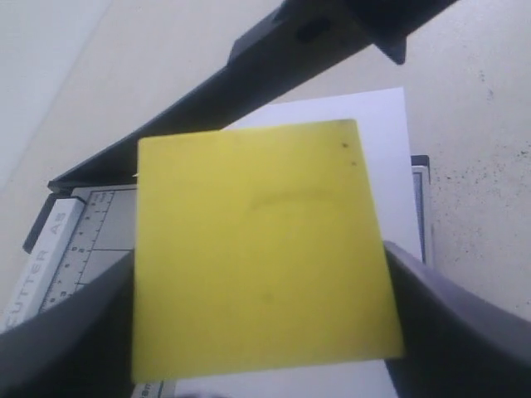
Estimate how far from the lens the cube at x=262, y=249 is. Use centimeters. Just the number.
10.3
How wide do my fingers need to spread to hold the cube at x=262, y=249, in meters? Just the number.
0.062
